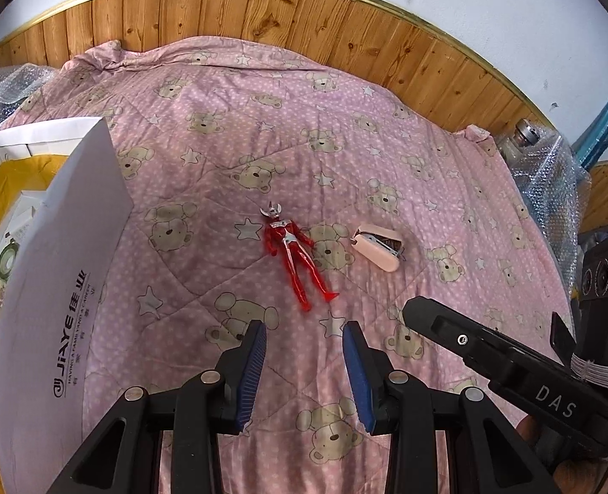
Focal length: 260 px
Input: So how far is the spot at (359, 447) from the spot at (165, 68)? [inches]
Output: 25.7 inches
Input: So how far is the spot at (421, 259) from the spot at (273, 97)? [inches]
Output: 13.8 inches
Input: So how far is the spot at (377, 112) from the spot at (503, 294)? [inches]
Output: 16.5 inches
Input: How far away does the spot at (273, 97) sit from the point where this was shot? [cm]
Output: 39.6 centimetres
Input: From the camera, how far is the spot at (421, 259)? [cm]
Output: 30.8 centimetres
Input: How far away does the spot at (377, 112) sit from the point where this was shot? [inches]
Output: 18.6 inches
